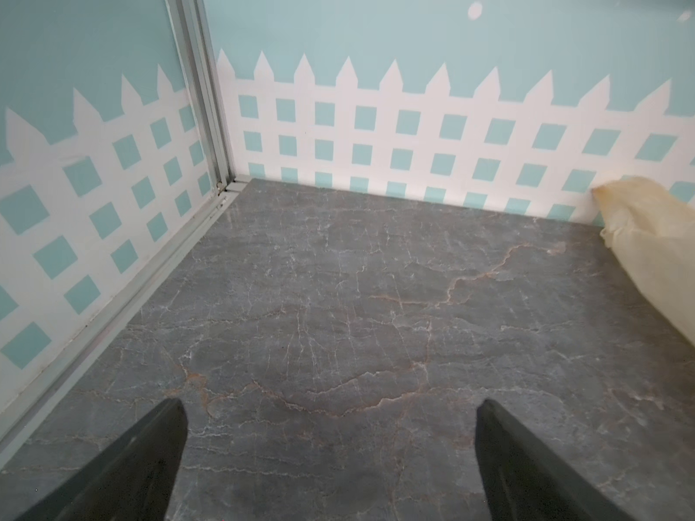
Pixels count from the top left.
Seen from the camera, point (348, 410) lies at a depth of 21.8 centimeters.
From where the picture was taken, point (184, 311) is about 26.6 centimeters away.
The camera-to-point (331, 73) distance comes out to 38.5 centimeters.
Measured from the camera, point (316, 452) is 19.7 centimeters away.
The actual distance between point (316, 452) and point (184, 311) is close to 16.7 centimeters.
